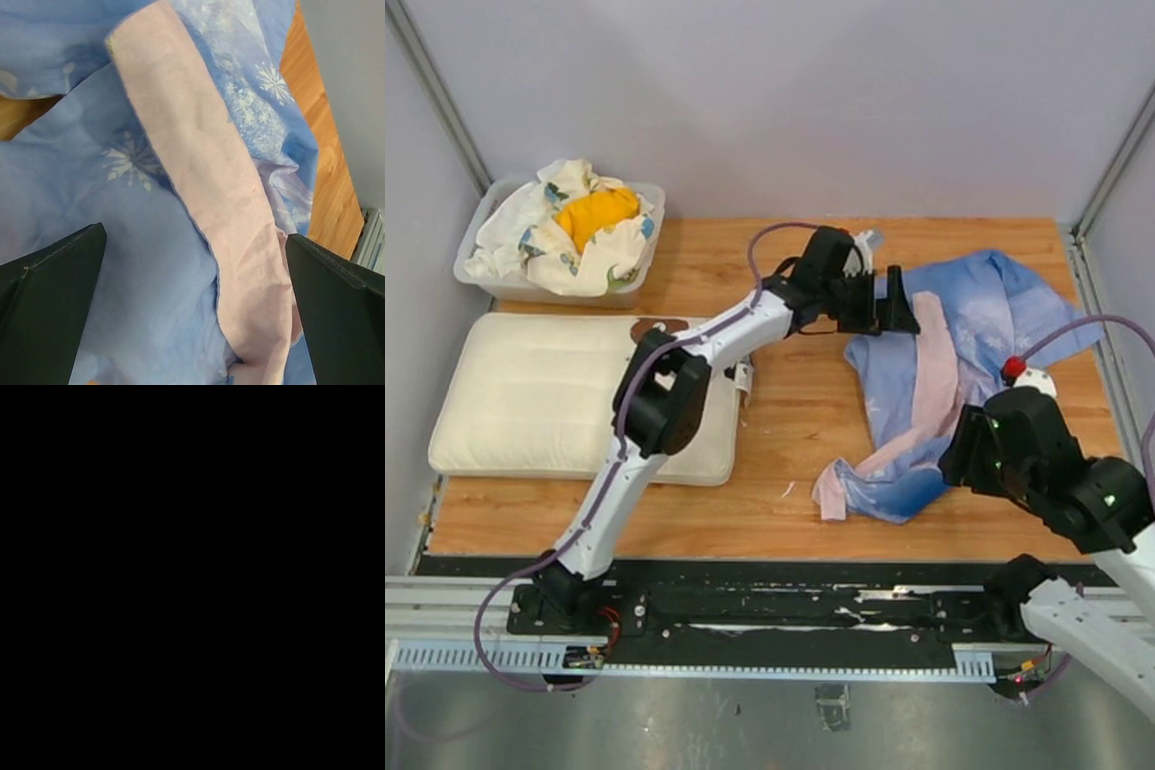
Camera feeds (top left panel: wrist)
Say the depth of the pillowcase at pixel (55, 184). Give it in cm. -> About 15.9 centimeters from the camera.
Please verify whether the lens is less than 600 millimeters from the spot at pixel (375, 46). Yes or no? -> Yes
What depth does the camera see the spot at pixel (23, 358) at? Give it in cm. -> That's 8.1 centimeters.
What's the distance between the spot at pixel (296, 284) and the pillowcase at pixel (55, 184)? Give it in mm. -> 124 millimeters or so.
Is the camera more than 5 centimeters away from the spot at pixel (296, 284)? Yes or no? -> Yes
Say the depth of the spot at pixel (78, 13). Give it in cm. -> Depth: 15.4 centimeters.
